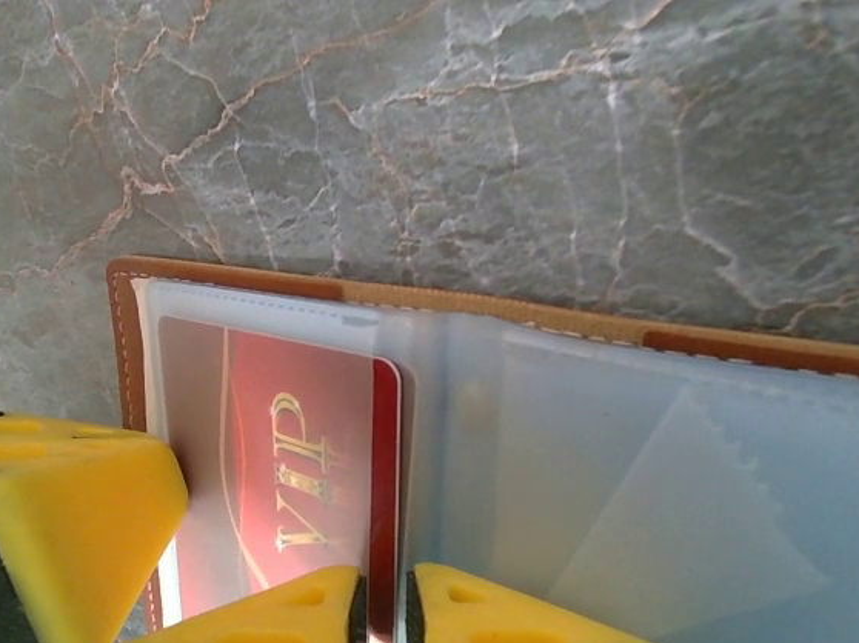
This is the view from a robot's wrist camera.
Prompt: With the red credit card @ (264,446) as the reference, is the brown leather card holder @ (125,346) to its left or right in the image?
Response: left

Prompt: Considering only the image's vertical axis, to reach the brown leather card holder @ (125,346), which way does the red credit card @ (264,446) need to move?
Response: up

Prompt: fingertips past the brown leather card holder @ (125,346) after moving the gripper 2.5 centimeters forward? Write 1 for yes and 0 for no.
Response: 0

